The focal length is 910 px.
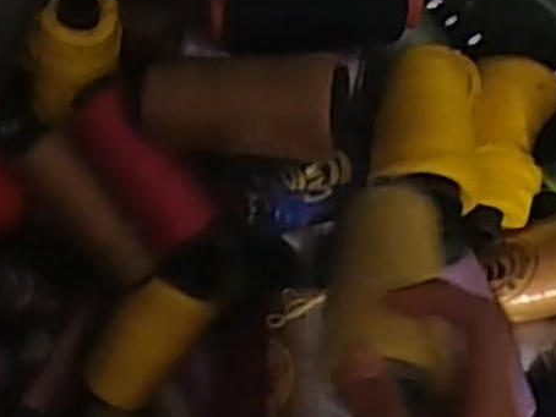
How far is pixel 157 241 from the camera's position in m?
0.542

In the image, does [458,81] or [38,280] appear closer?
[458,81]

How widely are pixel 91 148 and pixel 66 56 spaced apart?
5.5 cm

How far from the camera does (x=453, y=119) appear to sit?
1.722 ft

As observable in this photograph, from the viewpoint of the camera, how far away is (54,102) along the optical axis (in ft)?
1.810

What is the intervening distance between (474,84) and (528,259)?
104 millimetres

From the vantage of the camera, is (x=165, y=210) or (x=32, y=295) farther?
(x=32, y=295)

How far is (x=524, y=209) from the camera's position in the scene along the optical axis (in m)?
0.534

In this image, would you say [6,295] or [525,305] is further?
[6,295]

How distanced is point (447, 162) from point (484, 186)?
3.0 cm

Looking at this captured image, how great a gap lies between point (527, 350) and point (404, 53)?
19.1 cm

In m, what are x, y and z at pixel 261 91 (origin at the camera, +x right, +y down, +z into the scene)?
(-0.009, -0.061, 0.474)

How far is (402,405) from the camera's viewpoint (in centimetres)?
35.3

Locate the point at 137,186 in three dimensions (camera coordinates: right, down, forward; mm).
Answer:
(-82, -13, 530)

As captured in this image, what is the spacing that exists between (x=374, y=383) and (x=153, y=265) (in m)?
0.226

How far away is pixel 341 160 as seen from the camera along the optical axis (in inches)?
20.87

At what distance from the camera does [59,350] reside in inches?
23.84

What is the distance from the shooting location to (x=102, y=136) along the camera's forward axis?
52.6 cm

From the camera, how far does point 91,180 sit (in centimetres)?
52.9

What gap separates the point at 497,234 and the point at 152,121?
207 mm

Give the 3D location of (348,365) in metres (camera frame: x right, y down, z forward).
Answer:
(0.027, 0.062, 0.368)
